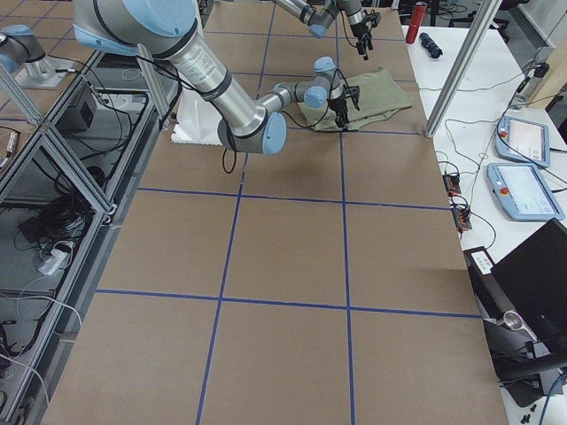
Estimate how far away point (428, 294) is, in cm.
103.5
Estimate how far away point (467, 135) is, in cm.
161.2
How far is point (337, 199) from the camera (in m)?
1.254
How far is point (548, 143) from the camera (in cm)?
154.5
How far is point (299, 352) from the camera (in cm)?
93.5
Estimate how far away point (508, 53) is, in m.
2.039
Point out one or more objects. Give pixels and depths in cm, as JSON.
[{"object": "black box under frame", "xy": [80, 118], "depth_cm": 244.3}, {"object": "aluminium side frame rail", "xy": [44, 386], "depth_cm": 162.3}, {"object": "orange black connector block", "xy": [451, 181], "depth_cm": 138.1}, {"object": "black power adapter", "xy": [479, 261], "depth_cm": 114.2}, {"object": "folded navy umbrella", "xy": [430, 44], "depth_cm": 203.0}, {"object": "aluminium frame post", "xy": [486, 15], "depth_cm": 102.1}]
